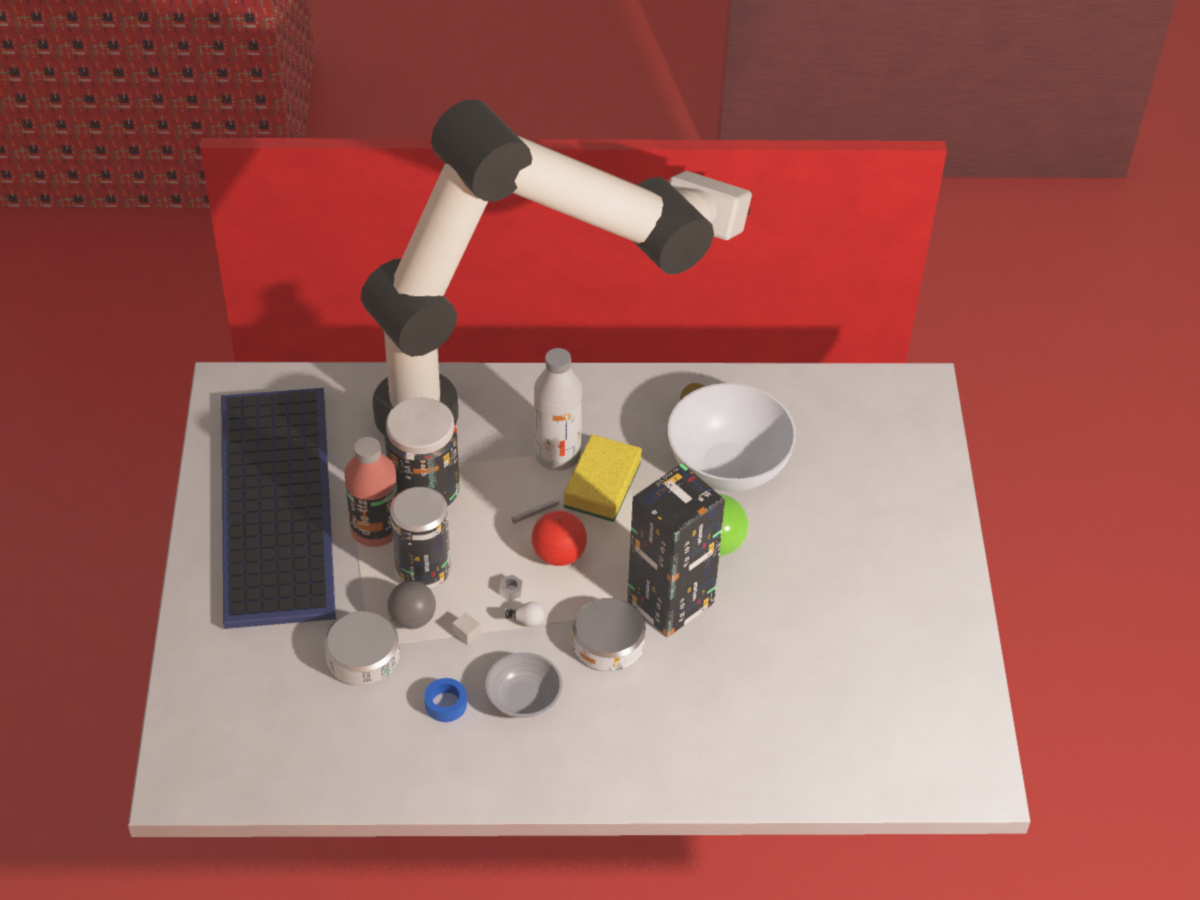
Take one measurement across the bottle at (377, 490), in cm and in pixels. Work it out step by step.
Real span ~ 6.0 cm
Endpoints: (346, 494), (396, 489)
Span in pixels = sqrt((396 - 346)**2 + (494 - 489)**2) = 50 px
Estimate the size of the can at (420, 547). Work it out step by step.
Real span ~ 11.7 cm
Endpoints: (417, 487), (422, 582)
Span in pixels = sqrt((422 - 417)**2 + (582 - 487)**2) = 95 px
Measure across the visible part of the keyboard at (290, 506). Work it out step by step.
Real span ~ 12.9 cm
Endpoints: (222, 510), (329, 505)
Span in pixels = sqrt((329 - 222)**2 + (510 - 505)**2) = 107 px
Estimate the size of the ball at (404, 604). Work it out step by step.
Real span ~ 5.5 cm
Endpoints: (387, 604), (435, 604)
Span in pixels = 435 - 387 = 48 px
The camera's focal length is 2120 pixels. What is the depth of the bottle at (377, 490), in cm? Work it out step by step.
Depth = focal length * real span / span in pixels = 2120 * 6.0 / 50 = 254.4 cm
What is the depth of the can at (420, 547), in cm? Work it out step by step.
Depth = focal length * real span / span in pixels = 2120 * 11.7 / 95 = 261.1 cm
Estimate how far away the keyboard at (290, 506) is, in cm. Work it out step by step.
Depth = focal length * real span / span in pixels = 2120 * 12.9 / 107 = 255.6 cm
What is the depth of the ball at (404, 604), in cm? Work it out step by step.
Depth = focal length * real span / span in pixels = 2120 * 5.5 / 48 = 242.9 cm
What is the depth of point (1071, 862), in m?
3.194
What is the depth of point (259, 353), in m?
3.163
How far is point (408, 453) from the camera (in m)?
2.508
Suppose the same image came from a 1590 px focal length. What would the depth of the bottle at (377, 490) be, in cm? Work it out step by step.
Depth = focal length * real span / span in pixels = 1590 * 6.0 / 50 = 190.8 cm
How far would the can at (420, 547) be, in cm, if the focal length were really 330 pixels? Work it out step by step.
Depth = focal length * real span / span in pixels = 330 * 11.7 / 95 = 40.6 cm
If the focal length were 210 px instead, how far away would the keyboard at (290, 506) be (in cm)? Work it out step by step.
Depth = focal length * real span / span in pixels = 210 * 12.9 / 107 = 25.3 cm
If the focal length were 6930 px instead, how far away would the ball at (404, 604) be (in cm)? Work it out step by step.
Depth = focal length * real span / span in pixels = 6930 * 5.5 / 48 = 794.1 cm
